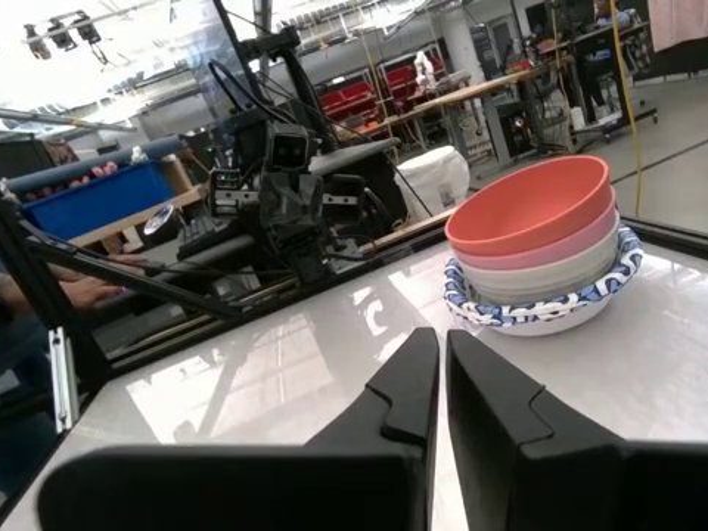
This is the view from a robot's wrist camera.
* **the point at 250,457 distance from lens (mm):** 36
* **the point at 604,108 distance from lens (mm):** 4380
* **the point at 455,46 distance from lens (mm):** 4751
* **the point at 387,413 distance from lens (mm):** 67
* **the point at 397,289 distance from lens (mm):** 678
